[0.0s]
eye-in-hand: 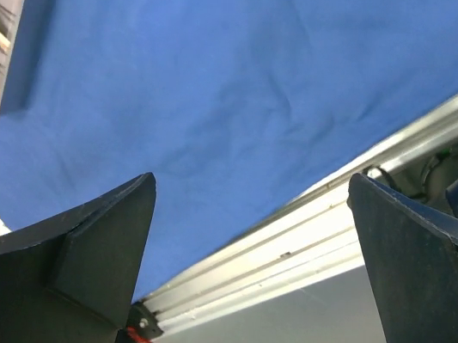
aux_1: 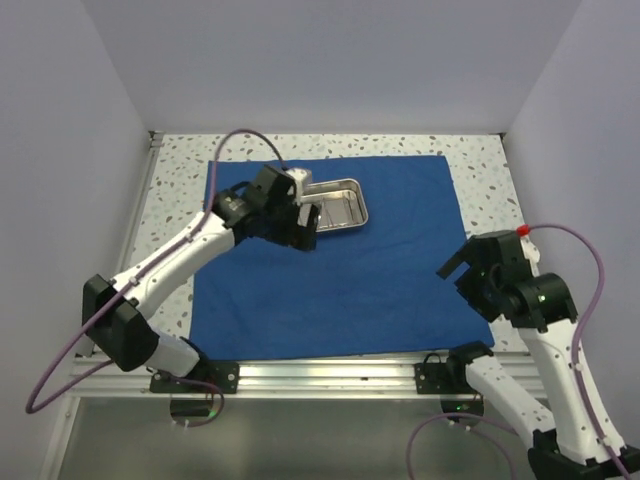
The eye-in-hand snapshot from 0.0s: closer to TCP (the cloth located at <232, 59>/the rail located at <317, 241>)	The cloth
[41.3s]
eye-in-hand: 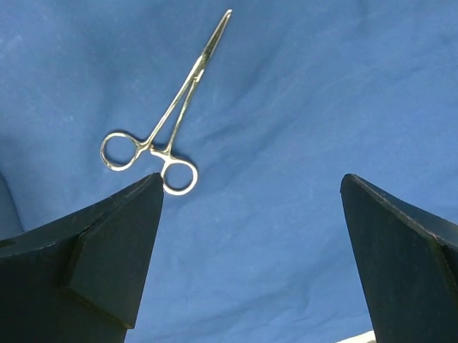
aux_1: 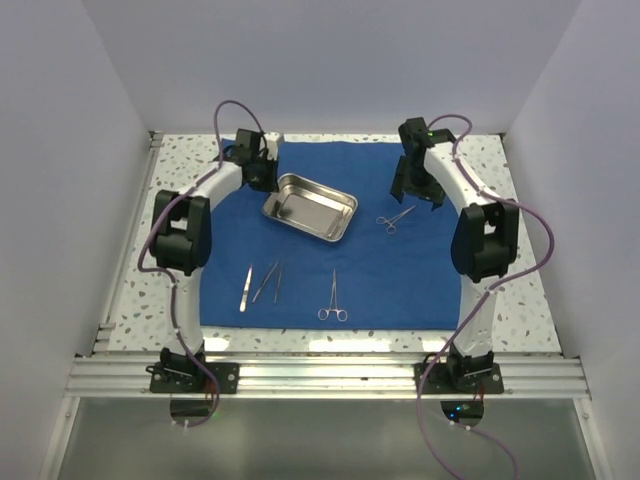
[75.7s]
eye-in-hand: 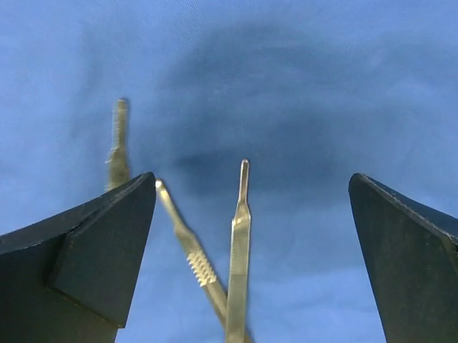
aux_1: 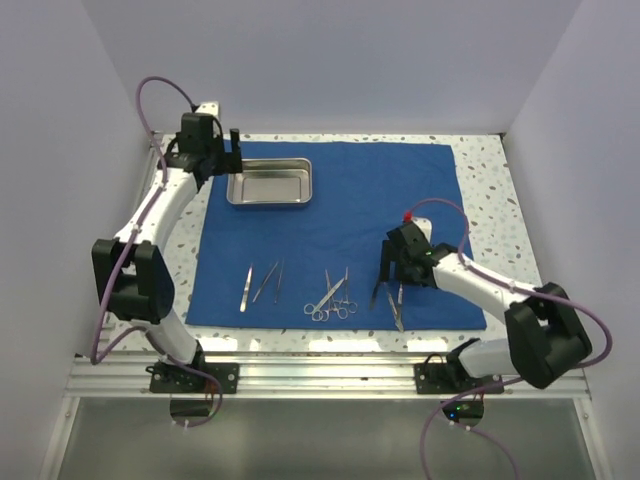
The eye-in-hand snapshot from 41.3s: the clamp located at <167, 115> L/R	Left
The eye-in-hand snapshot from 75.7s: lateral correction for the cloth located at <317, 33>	Right
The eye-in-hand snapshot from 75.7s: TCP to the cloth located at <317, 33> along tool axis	0.05 m
